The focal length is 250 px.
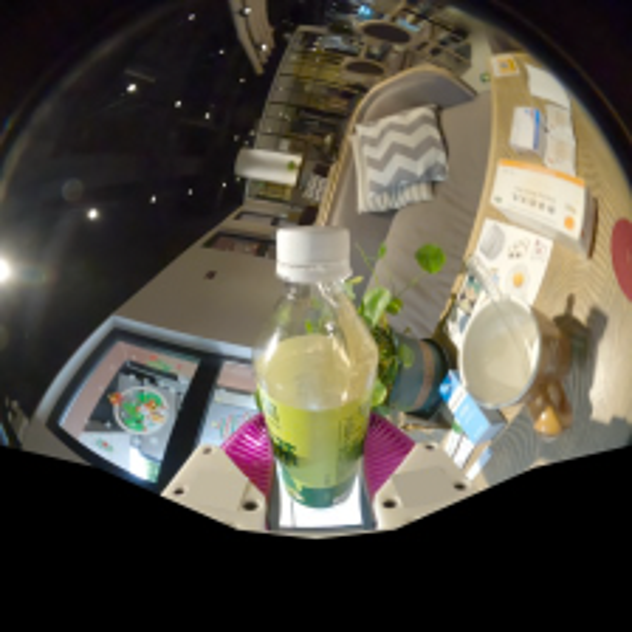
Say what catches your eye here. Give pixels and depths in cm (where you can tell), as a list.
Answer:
- off-white cup [500, 356]: 16.1 cm
- grey-and-white zigzag cloth [404, 148]: 78.2 cm
- white table [269, 297]: 249.8 cm
- brown figurine [551, 382]
- small green plant [393, 300]
- clear plastic bottle [314, 382]

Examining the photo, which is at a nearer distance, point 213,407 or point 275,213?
point 213,407

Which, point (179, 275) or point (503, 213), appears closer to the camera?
point (503, 213)

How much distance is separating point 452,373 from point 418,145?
90.7cm

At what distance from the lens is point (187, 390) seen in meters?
1.351

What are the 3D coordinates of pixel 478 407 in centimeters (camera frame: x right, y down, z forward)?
(19.3, 11.2, 23.3)

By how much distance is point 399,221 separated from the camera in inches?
42.91

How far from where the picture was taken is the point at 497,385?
0.500 ft

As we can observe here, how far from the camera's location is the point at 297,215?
5474 mm

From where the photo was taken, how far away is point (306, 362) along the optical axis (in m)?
0.086

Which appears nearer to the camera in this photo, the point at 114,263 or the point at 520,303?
the point at 520,303

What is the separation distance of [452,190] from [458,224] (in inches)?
6.02

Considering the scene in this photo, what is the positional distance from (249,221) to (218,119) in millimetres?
2457

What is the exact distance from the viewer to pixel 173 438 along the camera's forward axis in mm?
1017

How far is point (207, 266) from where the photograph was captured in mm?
2776

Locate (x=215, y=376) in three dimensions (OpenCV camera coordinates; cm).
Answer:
(-69.0, 42.1, 153.9)

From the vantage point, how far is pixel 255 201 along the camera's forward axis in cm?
567.0

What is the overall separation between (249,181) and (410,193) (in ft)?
18.939
